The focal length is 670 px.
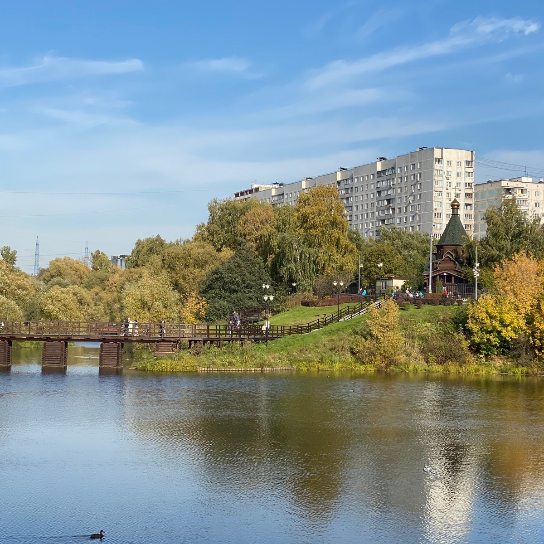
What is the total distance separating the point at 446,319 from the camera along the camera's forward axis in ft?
195

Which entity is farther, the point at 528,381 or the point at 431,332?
the point at 431,332

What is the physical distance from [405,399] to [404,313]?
80.6 feet

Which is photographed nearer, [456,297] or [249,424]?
[249,424]

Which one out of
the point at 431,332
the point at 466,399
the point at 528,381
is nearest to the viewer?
the point at 466,399

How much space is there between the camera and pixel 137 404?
36.7 m

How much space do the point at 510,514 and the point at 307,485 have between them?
6.35m

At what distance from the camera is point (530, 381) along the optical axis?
47969 mm

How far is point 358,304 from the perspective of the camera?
7350cm

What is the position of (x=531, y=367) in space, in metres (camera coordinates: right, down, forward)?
(20.13, 7.42, 51.84)

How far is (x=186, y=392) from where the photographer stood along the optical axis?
4066cm

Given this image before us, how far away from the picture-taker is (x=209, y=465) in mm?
24484

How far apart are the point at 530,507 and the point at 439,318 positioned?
40.3 metres

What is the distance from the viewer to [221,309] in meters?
74.8

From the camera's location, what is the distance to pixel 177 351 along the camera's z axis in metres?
55.2

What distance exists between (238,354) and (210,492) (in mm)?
32978

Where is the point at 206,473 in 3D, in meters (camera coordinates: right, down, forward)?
(-2.32, 7.09, 23.55)

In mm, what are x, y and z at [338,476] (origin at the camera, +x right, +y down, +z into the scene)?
(2307, 7111, 23266)

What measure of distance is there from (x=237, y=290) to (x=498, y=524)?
5891 centimetres

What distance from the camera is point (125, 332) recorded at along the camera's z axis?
5581 centimetres

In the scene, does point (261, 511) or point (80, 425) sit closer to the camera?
point (261, 511)

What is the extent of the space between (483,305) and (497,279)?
4.29 metres

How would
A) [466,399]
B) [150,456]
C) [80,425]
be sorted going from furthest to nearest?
[466,399] > [80,425] > [150,456]
